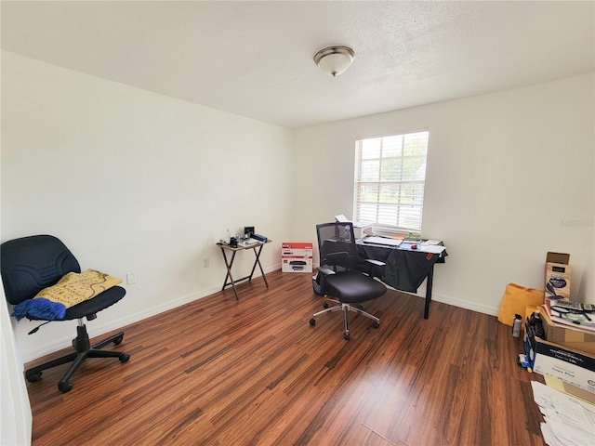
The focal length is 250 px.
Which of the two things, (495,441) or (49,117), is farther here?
(49,117)

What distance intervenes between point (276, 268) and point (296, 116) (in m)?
2.50

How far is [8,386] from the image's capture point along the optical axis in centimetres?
112

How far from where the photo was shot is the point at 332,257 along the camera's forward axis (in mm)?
2717

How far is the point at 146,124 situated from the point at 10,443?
8.34ft

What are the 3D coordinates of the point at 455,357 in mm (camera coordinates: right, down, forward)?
(1355, 1155, 2133)

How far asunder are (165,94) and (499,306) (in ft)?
14.3

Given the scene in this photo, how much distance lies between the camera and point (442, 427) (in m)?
1.51

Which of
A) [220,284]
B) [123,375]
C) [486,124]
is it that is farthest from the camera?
[220,284]

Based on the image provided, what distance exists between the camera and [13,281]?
179cm

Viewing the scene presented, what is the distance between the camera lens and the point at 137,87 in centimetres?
251

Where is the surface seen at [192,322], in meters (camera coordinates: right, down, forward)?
(-1.13, 1.08, 2.68)

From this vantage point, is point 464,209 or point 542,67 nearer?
point 542,67

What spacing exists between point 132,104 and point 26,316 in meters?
2.01

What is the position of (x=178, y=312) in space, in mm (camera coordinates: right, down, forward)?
(-1388, 1042, 2883)

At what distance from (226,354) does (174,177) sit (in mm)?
1993

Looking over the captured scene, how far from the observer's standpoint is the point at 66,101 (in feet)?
6.97

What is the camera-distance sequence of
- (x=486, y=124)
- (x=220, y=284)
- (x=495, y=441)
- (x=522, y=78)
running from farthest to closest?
1. (x=220, y=284)
2. (x=486, y=124)
3. (x=522, y=78)
4. (x=495, y=441)

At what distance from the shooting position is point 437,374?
6.35 ft

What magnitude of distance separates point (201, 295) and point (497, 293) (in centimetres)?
355

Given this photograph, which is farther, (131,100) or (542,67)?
(131,100)

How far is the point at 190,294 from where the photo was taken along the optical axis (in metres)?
3.16

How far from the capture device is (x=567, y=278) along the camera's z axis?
2293 millimetres
